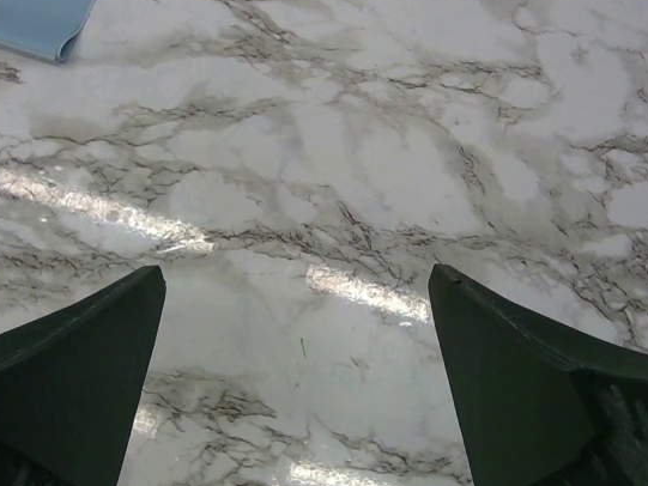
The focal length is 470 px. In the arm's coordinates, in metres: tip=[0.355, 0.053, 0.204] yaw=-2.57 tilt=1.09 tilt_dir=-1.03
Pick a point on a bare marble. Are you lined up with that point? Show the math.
Bare marble: pixel (298, 115)
Where the gripper would land if lowered vertically: (289, 301)
Error right in the picture ≈ 0.006 m
Error up in the picture ≈ 0.139 m
Picture right, in the arm's axes = (cos(yaw), sin(yaw)) = (cos(-2.57), sin(-2.57)) = (-0.841, -0.541)
Picture up, in the arm's axes = (-sin(yaw), cos(yaw)) = (0.541, -0.841)
Move = error right × picture right + error up × picture up = 0.006 × (-0.841, -0.541) + 0.139 × (0.541, -0.841) = (0.070, -0.120) m
New position = tip + move = (0.355, 0.053) + (0.070, -0.120) = (0.425, -0.067) m
Length of the move = √(0.070² + (-0.120)²) = 0.139 m
Lined up (within 0.02 m)? 0.139 ≥ 0.02, so no
